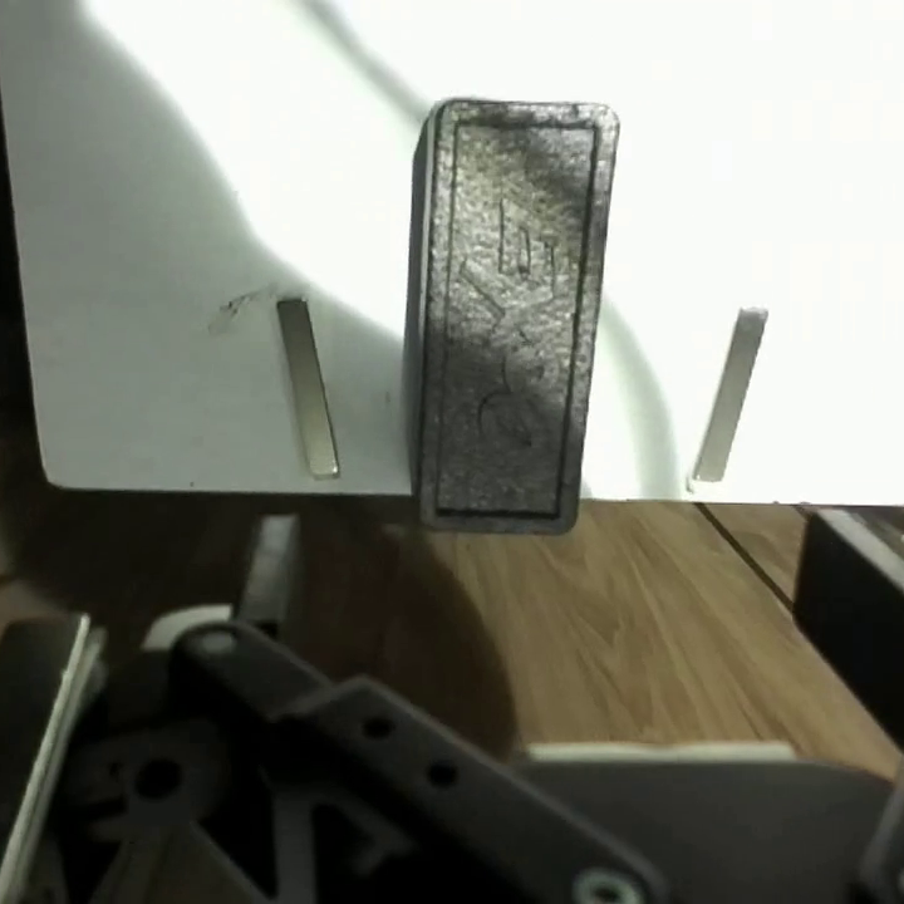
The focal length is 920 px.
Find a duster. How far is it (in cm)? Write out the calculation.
Pixel: (514, 313)
Edge pixels: (488, 531), (521, 102)
Span in the image = √((521 − 488)² + (531 − 102)²) = 430 px
Actual span ≈ 12.7 cm
Depth = focal length × actual span ÷ span in the image = 920 × 12.7 ÷ 430 = 27.2 cm
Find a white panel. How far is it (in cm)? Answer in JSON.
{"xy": [153, 377], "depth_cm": 30.7}
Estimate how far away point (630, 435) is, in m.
0.300
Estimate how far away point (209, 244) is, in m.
0.294
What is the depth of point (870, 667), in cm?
13.6
